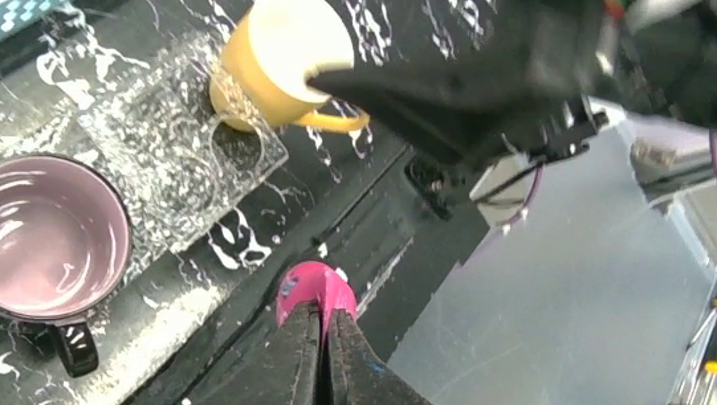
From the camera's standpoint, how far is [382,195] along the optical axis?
0.551m

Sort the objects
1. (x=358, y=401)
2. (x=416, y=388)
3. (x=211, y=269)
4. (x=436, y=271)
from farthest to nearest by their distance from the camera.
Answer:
(x=436, y=271) > (x=416, y=388) > (x=211, y=269) > (x=358, y=401)

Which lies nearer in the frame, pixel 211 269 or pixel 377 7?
pixel 211 269

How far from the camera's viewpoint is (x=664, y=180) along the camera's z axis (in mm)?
819

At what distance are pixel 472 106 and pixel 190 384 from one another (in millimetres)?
309

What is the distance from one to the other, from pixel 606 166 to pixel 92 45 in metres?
0.639

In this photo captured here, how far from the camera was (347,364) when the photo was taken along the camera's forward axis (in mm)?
97

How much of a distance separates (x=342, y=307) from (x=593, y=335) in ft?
2.106

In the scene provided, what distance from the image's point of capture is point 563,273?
2.245 feet

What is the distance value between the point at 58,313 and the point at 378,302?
11.40 inches

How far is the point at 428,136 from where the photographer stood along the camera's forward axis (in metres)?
0.258

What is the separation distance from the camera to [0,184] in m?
0.300

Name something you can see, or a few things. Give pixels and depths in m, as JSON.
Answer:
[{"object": "tray", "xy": [166, 150], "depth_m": 0.344}, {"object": "magenta toothpaste", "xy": [316, 290], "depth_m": 0.139}]

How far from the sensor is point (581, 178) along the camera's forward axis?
0.741 meters

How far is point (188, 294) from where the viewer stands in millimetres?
419

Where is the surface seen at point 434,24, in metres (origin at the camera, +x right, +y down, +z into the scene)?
(0.081, -0.190, 0.637)

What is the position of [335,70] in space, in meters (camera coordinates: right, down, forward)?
(-0.010, -0.054, 0.244)

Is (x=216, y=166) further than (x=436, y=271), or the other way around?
(x=436, y=271)
